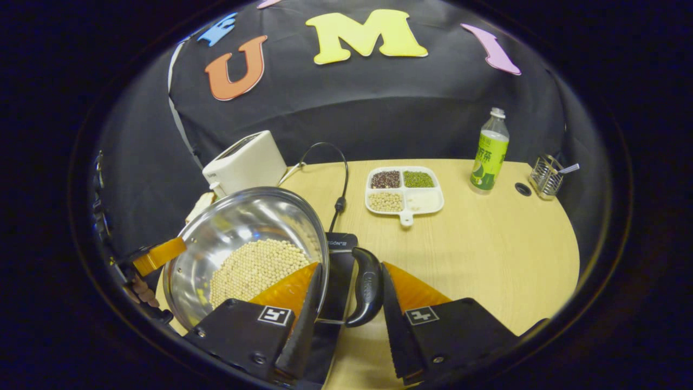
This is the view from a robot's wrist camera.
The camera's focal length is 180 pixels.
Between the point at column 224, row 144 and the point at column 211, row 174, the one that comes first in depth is the point at column 211, row 174.
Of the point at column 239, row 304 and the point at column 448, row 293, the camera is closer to the point at column 239, row 304.
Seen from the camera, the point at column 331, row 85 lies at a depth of 44.4 cm.
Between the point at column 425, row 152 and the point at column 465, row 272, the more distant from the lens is the point at column 425, row 152.
